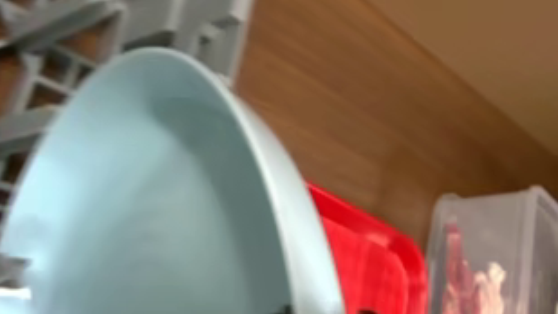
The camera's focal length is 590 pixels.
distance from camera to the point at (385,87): 0.528 metres.
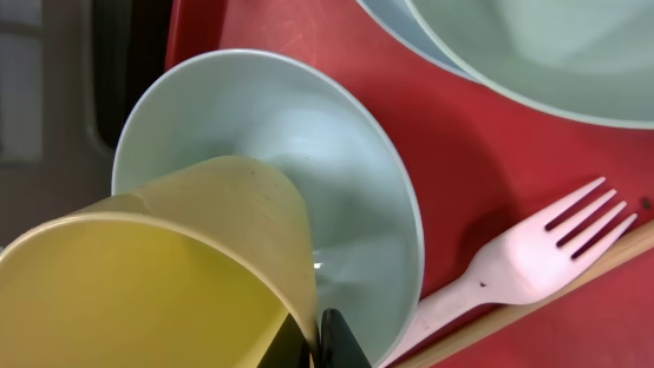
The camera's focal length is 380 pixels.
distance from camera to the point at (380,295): 0.142 metres.
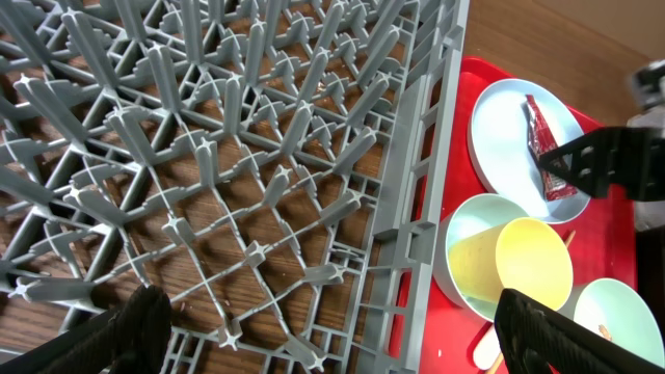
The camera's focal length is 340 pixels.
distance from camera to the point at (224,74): 0.314 metres.
